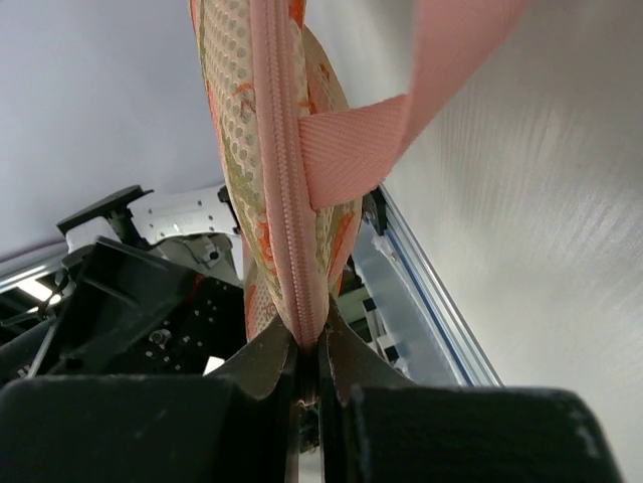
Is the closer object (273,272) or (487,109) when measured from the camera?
(273,272)

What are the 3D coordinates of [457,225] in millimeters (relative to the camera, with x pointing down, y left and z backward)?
(-11, -82, -236)

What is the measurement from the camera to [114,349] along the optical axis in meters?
0.196

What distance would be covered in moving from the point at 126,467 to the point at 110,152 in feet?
2.599

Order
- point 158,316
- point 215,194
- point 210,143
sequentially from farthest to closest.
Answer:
point 210,143, point 215,194, point 158,316

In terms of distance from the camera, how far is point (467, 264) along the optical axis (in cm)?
24.5

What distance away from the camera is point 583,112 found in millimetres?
107

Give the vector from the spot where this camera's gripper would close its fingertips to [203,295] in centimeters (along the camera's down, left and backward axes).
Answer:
(1.3, 7.4, -11.1)

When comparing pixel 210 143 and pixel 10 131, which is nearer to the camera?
pixel 10 131

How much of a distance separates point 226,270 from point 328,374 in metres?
1.021

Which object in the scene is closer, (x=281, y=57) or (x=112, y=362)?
(x=281, y=57)

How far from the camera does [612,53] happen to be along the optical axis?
0.092m

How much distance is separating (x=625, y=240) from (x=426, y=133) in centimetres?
13.4

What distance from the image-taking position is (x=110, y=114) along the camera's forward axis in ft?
2.147

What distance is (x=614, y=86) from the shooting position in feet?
0.312

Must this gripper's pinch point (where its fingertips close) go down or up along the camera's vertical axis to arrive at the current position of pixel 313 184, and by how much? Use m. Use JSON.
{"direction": "up", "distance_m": 0.034}

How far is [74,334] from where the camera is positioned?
20.5 centimetres

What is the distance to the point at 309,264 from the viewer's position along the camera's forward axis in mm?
94

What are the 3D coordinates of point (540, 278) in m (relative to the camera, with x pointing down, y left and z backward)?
(0.014, -0.093, -0.166)

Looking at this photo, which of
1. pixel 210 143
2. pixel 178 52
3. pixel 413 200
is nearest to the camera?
pixel 413 200

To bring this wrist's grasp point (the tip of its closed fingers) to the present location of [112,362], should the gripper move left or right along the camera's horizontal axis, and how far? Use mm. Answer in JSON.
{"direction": "left", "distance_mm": 106}

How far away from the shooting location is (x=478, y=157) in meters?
0.176

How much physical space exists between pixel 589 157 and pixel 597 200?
1.4cm

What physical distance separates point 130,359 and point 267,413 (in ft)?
0.724

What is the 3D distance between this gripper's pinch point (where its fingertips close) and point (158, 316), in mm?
81

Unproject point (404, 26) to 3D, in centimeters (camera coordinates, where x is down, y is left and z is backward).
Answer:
(-10.8, -4.1, -19.4)

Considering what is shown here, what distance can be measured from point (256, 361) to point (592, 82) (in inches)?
4.27
